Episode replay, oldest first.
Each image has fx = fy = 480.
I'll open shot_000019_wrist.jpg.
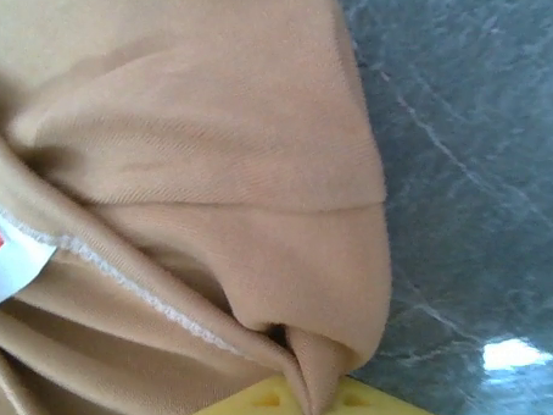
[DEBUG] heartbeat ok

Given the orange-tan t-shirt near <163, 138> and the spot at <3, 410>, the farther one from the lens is the spot at <3, 410>.
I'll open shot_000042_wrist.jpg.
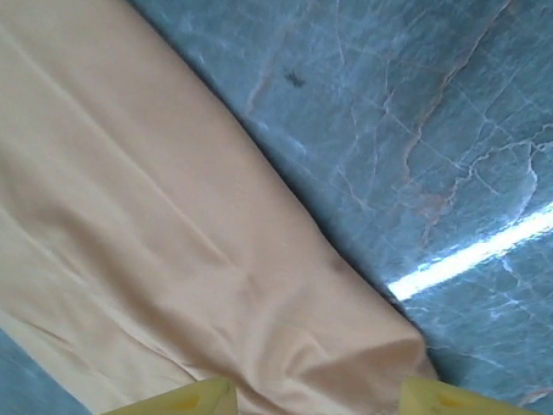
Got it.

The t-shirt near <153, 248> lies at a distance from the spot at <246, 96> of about 8.7 centimetres.
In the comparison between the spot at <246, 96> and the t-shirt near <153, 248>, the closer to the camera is the spot at <246, 96>.
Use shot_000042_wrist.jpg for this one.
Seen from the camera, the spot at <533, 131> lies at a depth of 13.5 centimetres.
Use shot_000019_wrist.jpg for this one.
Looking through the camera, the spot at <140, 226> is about 8.2 centimetres away.
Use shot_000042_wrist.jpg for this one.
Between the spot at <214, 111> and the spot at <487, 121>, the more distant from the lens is the spot at <214, 111>.
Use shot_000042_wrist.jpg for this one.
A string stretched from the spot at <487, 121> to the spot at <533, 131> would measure 1.3 centimetres.
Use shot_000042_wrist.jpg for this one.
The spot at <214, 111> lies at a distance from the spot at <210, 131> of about 0.8 centimetres.
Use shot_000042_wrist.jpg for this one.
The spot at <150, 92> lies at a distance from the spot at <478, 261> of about 13.3 centimetres.
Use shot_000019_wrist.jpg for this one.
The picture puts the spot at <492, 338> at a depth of 7.9 centimetres.
